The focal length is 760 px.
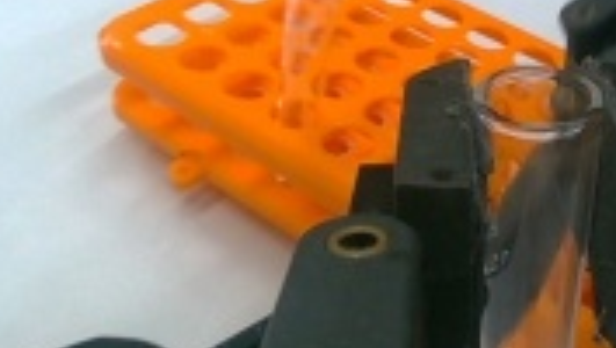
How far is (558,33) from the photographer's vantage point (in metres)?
0.388

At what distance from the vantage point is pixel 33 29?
0.375 meters

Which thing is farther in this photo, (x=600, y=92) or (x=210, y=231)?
(x=210, y=231)

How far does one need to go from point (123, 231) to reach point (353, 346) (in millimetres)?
235

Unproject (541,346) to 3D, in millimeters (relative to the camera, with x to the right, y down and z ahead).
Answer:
(29, 21, 91)

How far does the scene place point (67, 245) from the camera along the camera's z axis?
0.927ft

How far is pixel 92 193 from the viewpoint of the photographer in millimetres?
301

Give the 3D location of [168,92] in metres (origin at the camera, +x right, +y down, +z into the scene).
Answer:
(-0.047, -0.029, 0.274)

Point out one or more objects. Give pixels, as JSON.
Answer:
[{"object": "clear test tube", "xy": [530, 273]}]

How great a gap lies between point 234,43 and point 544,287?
22.6 cm

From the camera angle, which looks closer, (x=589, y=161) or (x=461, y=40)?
(x=589, y=161)

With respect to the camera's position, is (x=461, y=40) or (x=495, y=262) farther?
(x=461, y=40)

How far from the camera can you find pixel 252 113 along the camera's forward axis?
25.9 centimetres

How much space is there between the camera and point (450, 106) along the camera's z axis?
0.094 m

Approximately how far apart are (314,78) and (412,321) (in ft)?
0.660

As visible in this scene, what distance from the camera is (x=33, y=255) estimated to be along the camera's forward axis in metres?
0.279

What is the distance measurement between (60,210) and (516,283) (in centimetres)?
23.4

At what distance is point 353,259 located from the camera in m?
0.072
